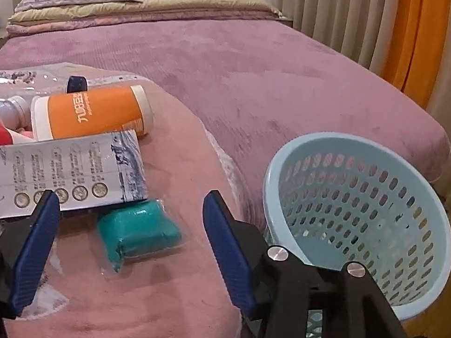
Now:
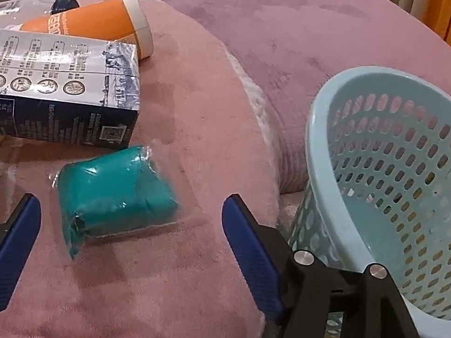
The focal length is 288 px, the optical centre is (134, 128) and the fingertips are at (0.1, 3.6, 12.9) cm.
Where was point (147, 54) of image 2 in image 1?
[147, 131]
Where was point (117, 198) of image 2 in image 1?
[145, 231]
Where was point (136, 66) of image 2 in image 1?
[139, 154]
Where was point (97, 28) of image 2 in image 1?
[113, 112]
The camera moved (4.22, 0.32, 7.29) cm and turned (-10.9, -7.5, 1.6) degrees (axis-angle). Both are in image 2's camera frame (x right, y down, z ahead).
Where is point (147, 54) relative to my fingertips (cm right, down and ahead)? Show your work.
In image 1: (147, 131)
Lens distortion: small
Without the rotation = (147, 131) rotated by (10.9, 7.5, -1.6) degrees = (185, 74)
Disparity in x = 185 - 147 = 38 px
Pixels from centre = 185 - 134 = 51 px
Depth = (focal length * move right - pixels from centre * move ahead) / disparity = (288 * 4.22 - 51 * 7.29) / 38 = (1215.36 - 371.79) / 38 = 843.57 / 38 = 22.2 cm
Right of the camera: about 1.0 cm
Down from the camera: about -5.9 cm
Offset = (right, down, depth) - fingertips = (1.0, -5.9, 22.2) - (0.1, 3.6, 12.9) = (0.9, -9.5, 9.3) cm
Would the fingertips close on that exact spot? no
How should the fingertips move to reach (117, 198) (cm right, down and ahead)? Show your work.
In image 1: (145, 231)
Lens distortion: small
Without the rotation = (145, 231) rotated by (10.9, 7.5, -1.6) degrees = (184, 173)
Disparity in x = 184 - 117 = 67 px
Pixels from centre = 184 - 134 = 50 px
Depth = (focal length * move right - pixels from centre * move ahead) / disparity = (288 * 4.22 - 50 * 7.29) / 67 = (1215.36 - 364.5) / 67 = 850.86 / 67 = 12.7 cm
Right of the camera = (x - centre x) * depth / focal length = (117 - 134) * 12.7 / 288 = -0.7 cm
Down from the camera = (y - centre y) * depth / focal length = (198 - 128) * 12.7 / 288 = 3.1 cm
Offset = (right, down, depth) - fingertips = (-0.7, 3.1, 12.7) - (0.1, 3.6, 12.9) = (-0.8, -0.5, -0.2) cm
Would the fingertips close on that exact spot? yes
